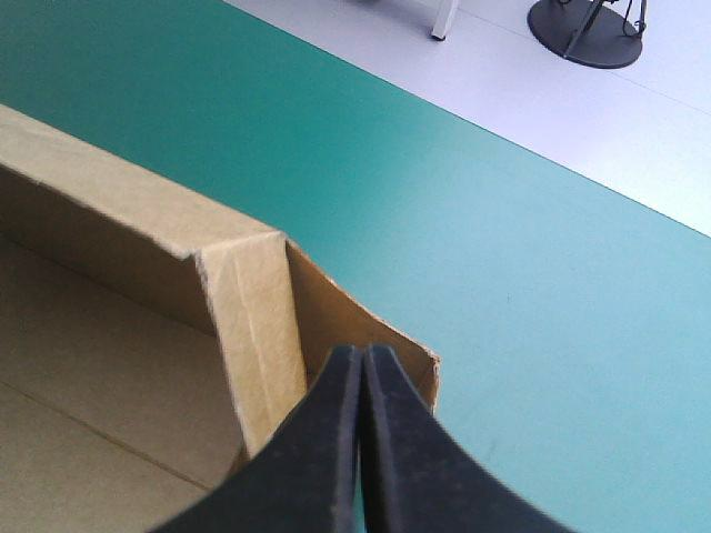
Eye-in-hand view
(1) Would you say the spot at (x=384, y=163) lies more than 20 in from where the camera is? Return a boolean.
Solution: true
(2) Is it the spot at (x=703, y=350) or the spot at (x=89, y=359) that's closer to the camera?
Solution: spot at (x=89, y=359)
(3) how far away is the spot at (x=547, y=402) from the spot at (x=327, y=162)
Report lengths in inches. Round it. Just the number.
Solution: 13
(4) Camera distance of the spot at (x=280, y=61), in inches? Round it. Just the number.
Solution: 28
(5) The spot at (x=146, y=500) — depth, in inches? Round it. Just the number.
Solution: 15
(6) Given the spot at (x=547, y=402) and the spot at (x=327, y=162), return the one closer to the camera.
Solution: spot at (x=547, y=402)
(7) How long would a straight line from the spot at (x=89, y=359) to the spot at (x=384, y=163) be, in inches? Round it. Just the number.
Solution: 14
